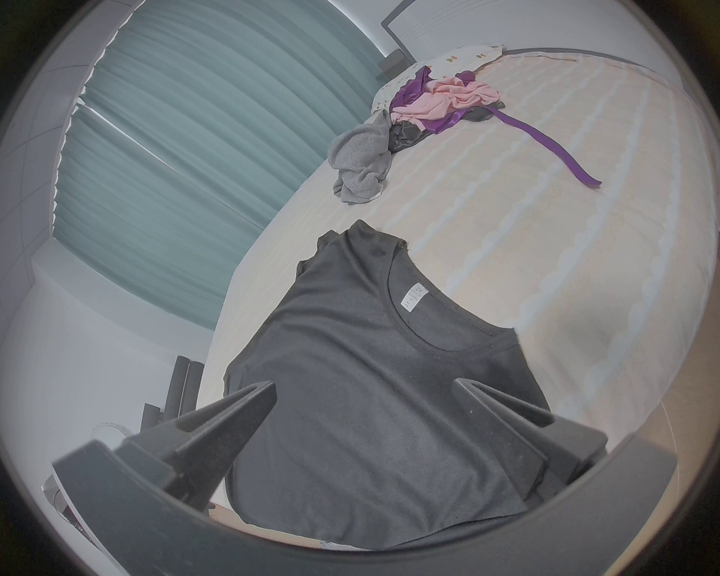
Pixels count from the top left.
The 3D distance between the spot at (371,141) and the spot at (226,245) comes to 173.0 cm.
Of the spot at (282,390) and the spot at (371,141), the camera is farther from the spot at (371,141).
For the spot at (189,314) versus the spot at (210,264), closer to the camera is the spot at (210,264).
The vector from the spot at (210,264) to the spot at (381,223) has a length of 201.7 cm.
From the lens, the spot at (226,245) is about 156.4 cm away.
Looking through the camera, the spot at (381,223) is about 32.1 cm away.
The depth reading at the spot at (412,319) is 19.9 cm.
